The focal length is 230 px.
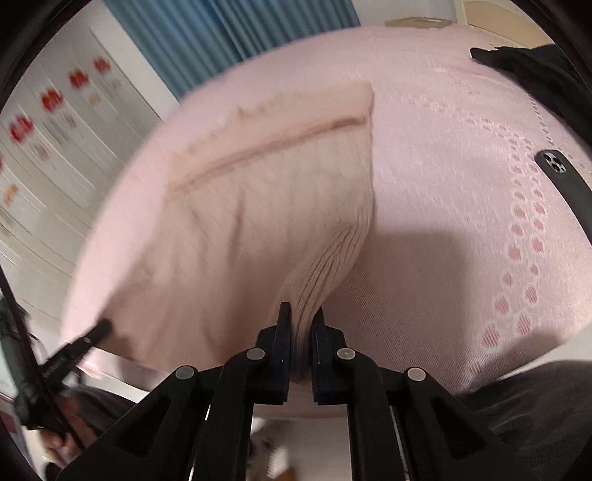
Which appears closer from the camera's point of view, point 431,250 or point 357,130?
point 431,250

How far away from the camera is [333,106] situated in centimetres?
31.1

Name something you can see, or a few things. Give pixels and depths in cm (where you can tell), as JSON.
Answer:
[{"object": "sweater", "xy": [259, 207], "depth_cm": 25.2}, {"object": "black garment", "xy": [548, 74]}, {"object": "black phone", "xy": [566, 181]}, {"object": "bedspread", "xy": [463, 185], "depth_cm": 18.1}]

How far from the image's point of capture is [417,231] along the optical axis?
0.178 meters

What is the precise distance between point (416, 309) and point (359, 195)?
118 millimetres

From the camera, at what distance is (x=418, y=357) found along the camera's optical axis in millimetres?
132

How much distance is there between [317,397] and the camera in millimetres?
69

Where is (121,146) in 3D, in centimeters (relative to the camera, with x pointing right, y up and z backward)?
(-160.5, 94.5, -141.6)

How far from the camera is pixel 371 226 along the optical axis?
7.72 inches

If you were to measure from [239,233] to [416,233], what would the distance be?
184mm

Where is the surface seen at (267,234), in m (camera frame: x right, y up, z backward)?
(-0.034, 0.018, -0.235)

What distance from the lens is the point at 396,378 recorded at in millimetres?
69

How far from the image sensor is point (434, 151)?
215mm

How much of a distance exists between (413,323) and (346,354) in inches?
3.57

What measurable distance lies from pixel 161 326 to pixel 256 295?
0.420 ft

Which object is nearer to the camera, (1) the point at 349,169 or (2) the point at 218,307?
(2) the point at 218,307

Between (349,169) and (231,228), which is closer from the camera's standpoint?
(349,169)

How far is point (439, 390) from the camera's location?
57 mm
